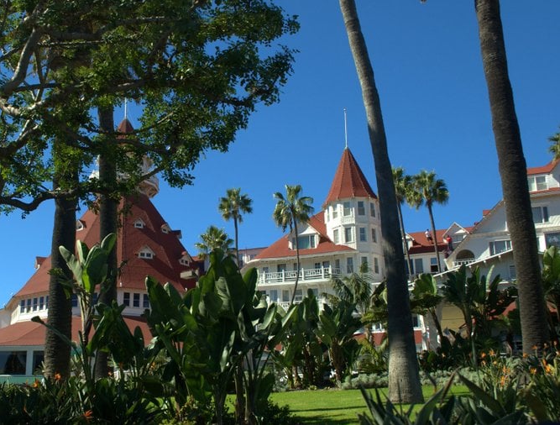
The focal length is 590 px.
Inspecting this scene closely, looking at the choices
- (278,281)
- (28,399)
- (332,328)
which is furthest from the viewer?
(278,281)

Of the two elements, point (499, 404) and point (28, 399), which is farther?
point (28, 399)

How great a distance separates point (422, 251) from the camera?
64301mm

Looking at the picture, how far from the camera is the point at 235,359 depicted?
958 cm

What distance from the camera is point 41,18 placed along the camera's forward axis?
10128mm

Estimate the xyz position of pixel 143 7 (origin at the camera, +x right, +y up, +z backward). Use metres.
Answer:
(-2.52, 3.77, -10.88)

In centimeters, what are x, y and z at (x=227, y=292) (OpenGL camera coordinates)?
(-89, -136, -998)

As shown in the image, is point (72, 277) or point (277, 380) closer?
point (72, 277)

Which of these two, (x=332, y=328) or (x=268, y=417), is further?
(x=332, y=328)

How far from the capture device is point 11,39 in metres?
12.6

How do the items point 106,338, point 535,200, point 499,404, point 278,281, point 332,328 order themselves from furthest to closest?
point 278,281, point 535,200, point 332,328, point 106,338, point 499,404

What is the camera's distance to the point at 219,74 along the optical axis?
1159 cm

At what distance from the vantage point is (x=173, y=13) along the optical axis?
10837 mm

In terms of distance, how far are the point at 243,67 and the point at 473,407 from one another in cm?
798

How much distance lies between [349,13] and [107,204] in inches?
354

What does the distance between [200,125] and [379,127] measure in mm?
5627

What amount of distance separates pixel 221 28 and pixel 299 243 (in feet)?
160

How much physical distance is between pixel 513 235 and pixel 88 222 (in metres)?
49.2

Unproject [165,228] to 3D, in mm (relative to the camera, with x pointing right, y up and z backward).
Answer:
(-11744, -1684, -60696)

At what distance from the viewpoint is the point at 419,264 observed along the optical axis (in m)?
64.1

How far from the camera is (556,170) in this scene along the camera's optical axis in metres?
48.2

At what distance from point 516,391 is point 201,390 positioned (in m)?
5.41

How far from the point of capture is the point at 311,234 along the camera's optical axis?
6047cm
